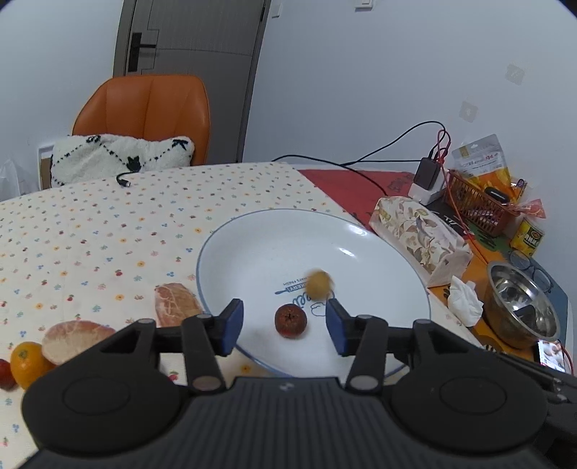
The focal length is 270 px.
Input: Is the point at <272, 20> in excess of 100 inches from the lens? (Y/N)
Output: N
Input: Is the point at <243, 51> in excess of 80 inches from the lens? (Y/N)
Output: N
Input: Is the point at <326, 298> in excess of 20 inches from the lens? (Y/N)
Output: N
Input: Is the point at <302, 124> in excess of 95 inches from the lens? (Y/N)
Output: N
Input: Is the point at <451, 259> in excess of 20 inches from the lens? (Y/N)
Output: N
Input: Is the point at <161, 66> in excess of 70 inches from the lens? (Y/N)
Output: N
